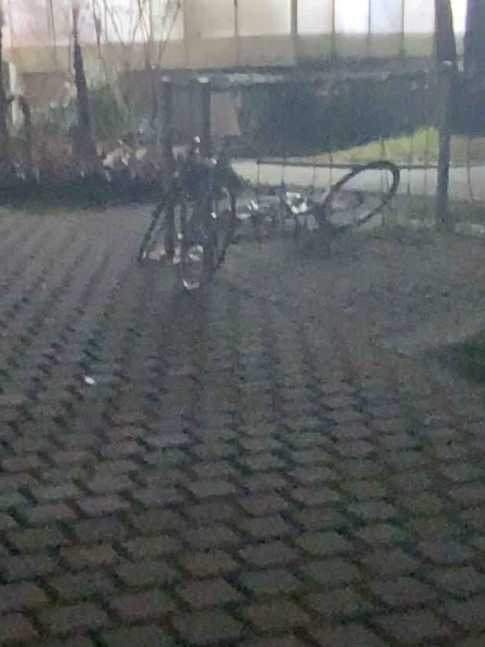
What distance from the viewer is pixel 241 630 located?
10.5ft

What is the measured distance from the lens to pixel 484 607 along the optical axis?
3.40 meters

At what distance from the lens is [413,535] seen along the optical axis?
391 cm

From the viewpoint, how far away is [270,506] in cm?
412

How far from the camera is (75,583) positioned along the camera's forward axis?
11.4ft

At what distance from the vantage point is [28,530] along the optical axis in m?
3.87
